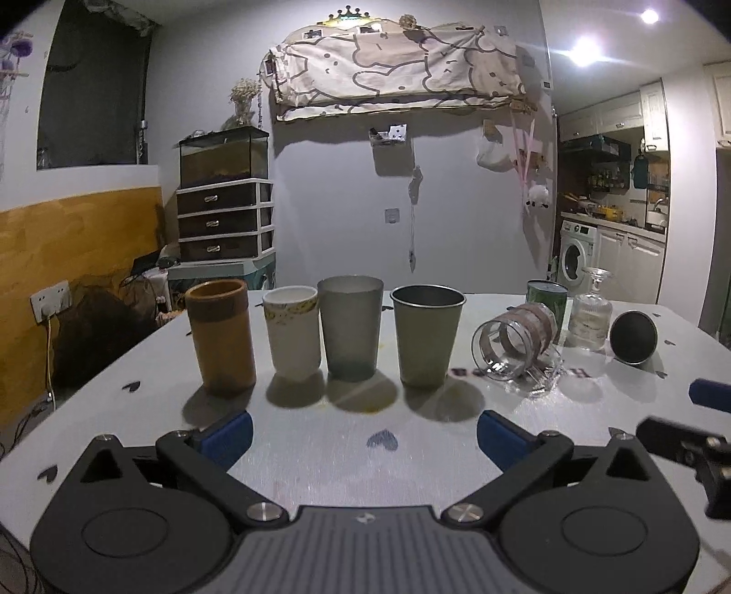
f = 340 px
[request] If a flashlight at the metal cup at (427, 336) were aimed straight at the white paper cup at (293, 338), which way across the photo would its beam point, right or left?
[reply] left
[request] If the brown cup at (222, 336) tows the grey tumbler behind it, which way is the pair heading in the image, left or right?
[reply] left
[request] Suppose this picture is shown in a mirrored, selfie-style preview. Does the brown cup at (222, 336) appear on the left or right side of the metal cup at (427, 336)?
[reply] right
